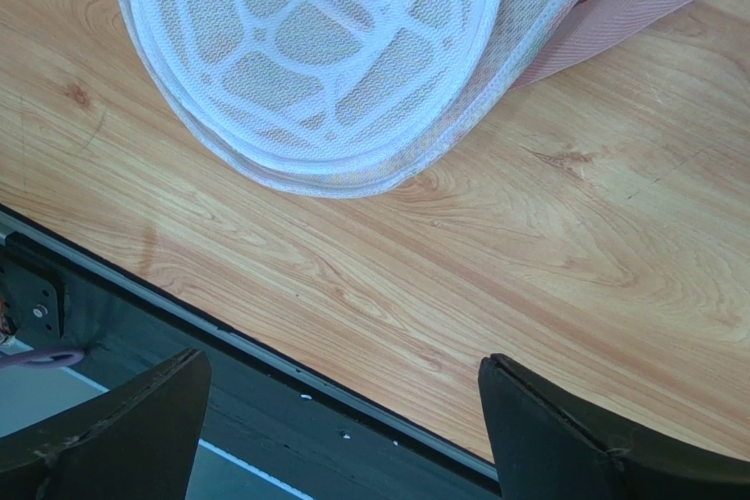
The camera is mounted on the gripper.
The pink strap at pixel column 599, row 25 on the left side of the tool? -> no
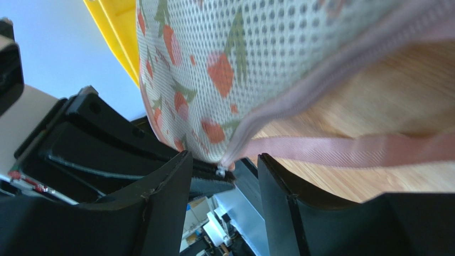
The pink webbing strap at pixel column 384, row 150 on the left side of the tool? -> no
